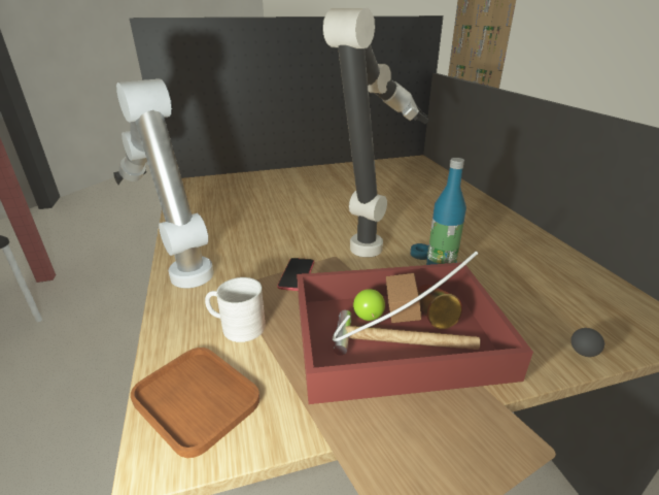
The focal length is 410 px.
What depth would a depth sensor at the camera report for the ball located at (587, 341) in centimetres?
78.3 centimeters.
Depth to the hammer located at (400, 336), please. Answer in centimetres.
82.8 centimeters.
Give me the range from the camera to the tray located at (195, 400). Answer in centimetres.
72.0 centimeters.
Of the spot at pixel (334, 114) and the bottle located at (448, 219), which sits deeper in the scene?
The spot at pixel (334, 114).
